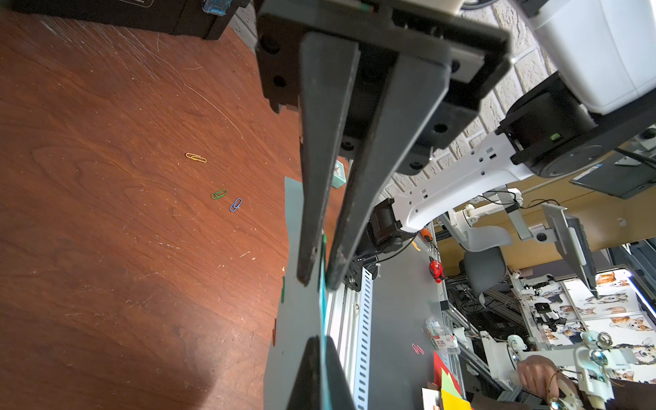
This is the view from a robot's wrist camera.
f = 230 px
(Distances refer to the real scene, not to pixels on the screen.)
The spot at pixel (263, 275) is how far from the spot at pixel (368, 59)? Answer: 31.3 cm
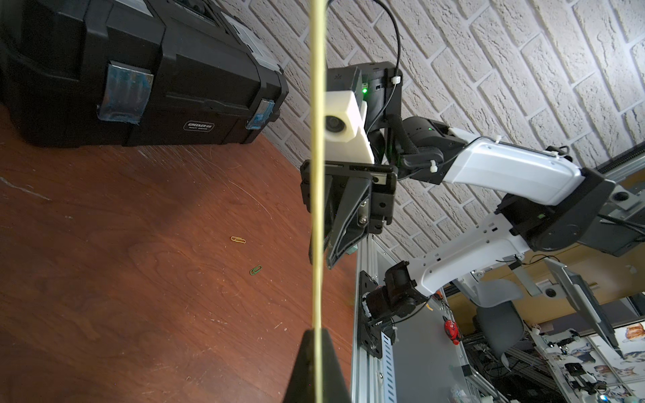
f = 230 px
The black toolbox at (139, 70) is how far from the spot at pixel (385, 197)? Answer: 30.8 cm
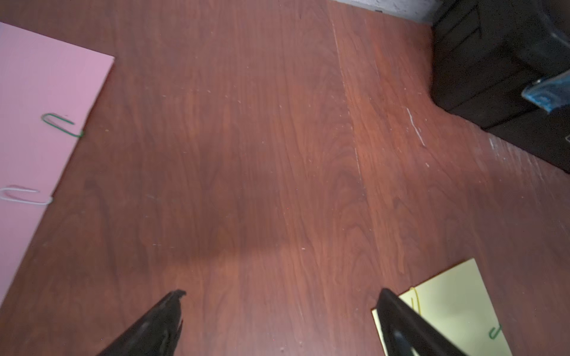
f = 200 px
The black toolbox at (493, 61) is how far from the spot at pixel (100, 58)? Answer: 39.9 cm
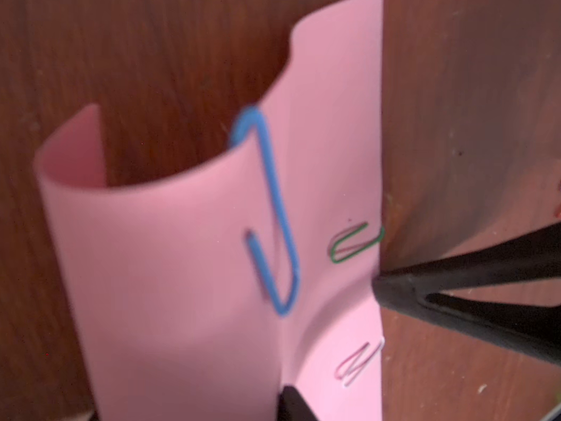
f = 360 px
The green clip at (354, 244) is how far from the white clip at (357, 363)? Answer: 5.3 cm
